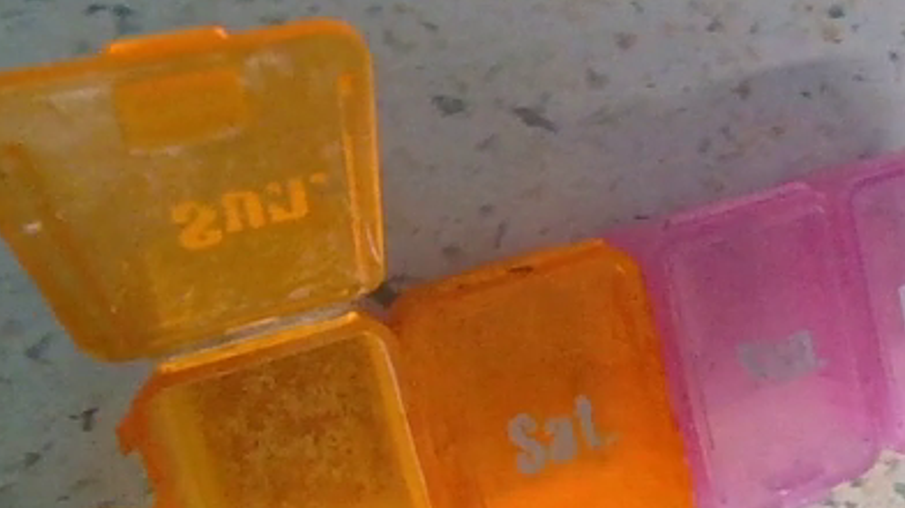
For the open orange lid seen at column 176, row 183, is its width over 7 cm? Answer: Nope.
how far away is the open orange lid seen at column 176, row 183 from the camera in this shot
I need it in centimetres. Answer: ~7 cm.
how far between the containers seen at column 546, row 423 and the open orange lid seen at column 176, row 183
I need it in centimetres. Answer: ~5 cm.
